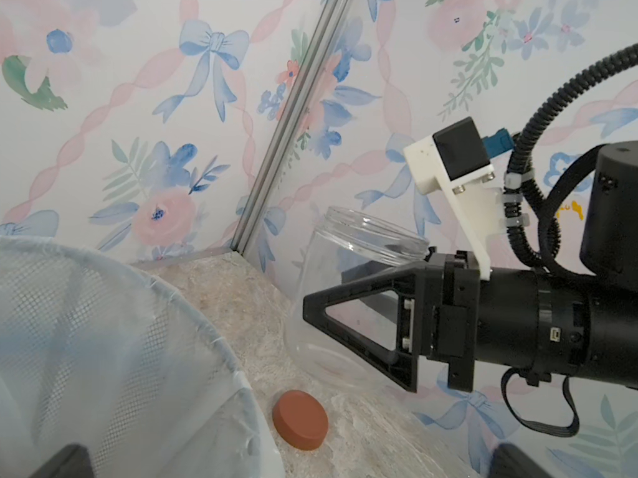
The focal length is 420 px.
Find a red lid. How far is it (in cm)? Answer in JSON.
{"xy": [300, 418], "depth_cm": 59.0}
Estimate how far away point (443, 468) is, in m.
0.65
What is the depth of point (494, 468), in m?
0.09
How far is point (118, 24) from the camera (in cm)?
54.1
